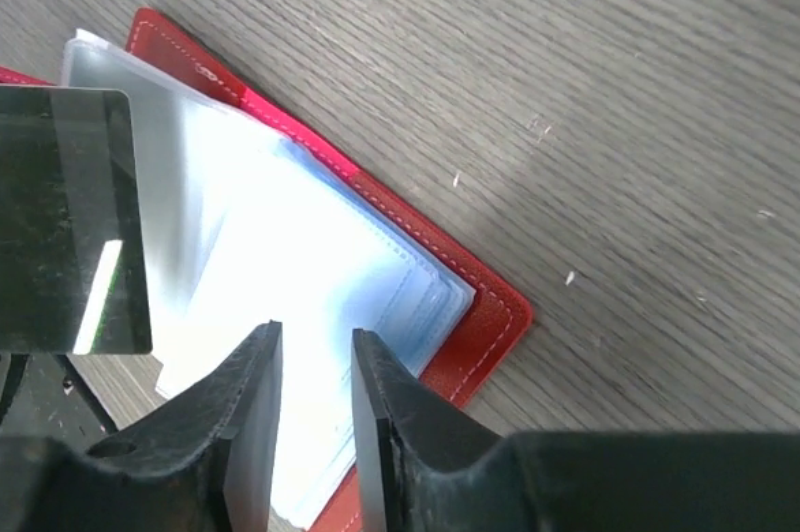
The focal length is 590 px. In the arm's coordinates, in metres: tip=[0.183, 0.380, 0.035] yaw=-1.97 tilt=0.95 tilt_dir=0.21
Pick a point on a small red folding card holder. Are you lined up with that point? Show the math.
Small red folding card holder: at (498, 318)
Where the gripper would land if lowered straight down: (337, 331)
Gap right in the image ≈ 0.042 m
Gap up in the image ≈ 0.008 m
Image right, in the arm's axes = (cos(yaw), sin(yaw)) = (cos(-1.97), sin(-1.97)) = (-0.389, -0.921)
Image up, in the arm's axes = (-sin(yaw), cos(yaw)) = (0.921, -0.389)
Move = gap right * image right + gap up * image up = 0.042 * (-0.389, -0.921) + 0.008 * (0.921, -0.389) = (-0.009, -0.042) m
New position = tip + move = (0.183, 0.380) + (-0.009, -0.042) = (0.174, 0.338) m
Distance to move = sqrt((-0.009)^2 + (-0.042)^2) = 0.043 m
Lined up (within 0.02 m)? 0.043 >= 0.02, so no
